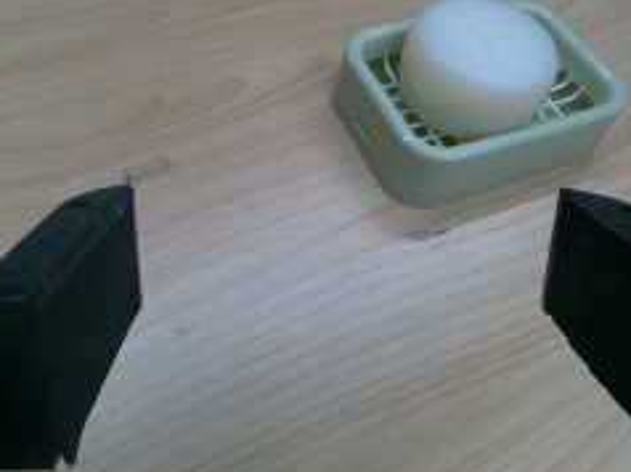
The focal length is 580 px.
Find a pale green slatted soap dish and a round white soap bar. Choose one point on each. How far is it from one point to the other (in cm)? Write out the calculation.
Pale green slatted soap dish: pixel (414, 171), depth ~ 24.1 cm
Round white soap bar: pixel (481, 64), depth ~ 23.7 cm
Offset across the image ~ 5.1 cm
Depth offset = 24.1 - 23.7 = 0.4 cm
Total distance = sqrt(offset across the image**2 + depth offset**2) = sqrt(5.1**2 + 0.4**2) = 5.1 cm
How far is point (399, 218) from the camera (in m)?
0.252
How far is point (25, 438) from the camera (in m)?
0.069
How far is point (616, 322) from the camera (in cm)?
8.1
